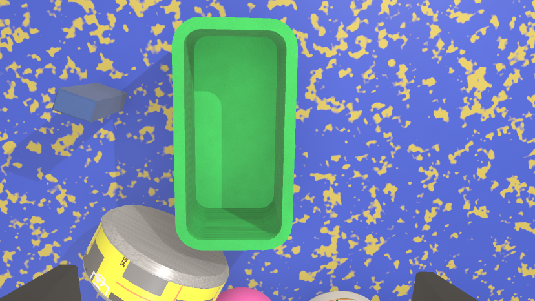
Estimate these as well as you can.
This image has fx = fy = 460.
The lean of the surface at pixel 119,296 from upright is 72°.
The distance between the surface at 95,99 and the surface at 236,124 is 9.8 centimetres.
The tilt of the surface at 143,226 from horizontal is 90°.
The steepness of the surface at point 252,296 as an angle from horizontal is 83°.
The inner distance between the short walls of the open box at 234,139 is 11.6 centimetres.
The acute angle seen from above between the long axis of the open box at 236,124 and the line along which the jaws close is 89°.
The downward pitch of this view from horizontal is 79°.
